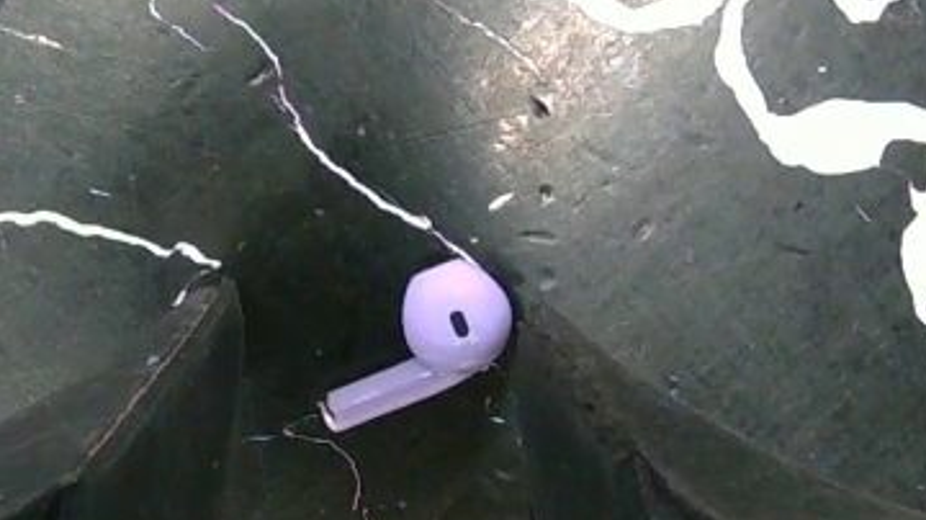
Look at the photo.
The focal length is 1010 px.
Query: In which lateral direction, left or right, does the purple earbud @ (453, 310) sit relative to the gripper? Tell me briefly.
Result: To grasp the purple earbud @ (453, 310), the jaws have to slide right.
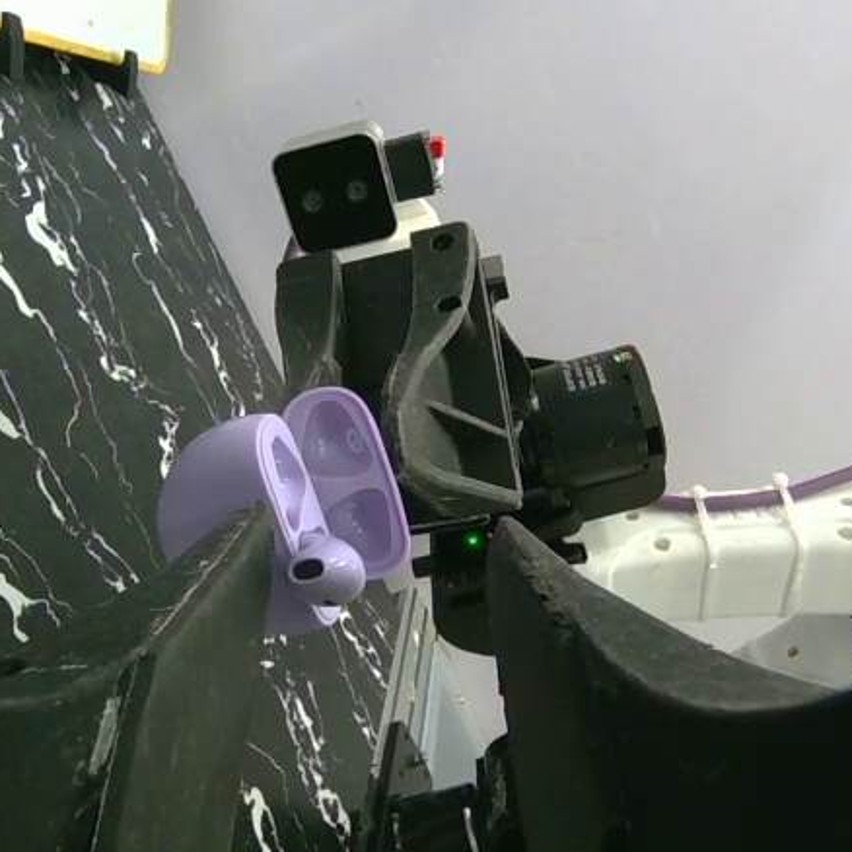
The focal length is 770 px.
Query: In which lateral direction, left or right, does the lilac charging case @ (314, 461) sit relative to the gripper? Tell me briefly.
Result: To grasp the lilac charging case @ (314, 461), the jaws have to slide left.
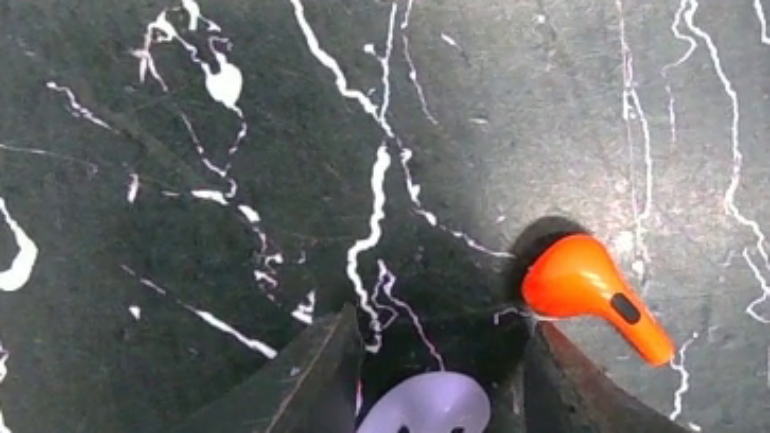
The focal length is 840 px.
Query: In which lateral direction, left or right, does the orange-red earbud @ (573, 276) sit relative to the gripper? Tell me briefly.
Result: To grasp the orange-red earbud @ (573, 276), the jaws have to slide right.
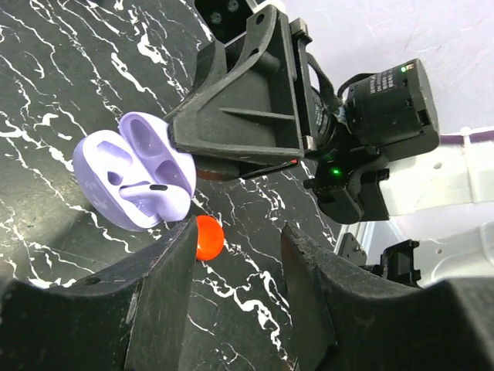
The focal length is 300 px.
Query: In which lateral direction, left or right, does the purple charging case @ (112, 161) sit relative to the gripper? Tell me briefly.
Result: To grasp the purple charging case @ (112, 161), the jaws have to slide left.
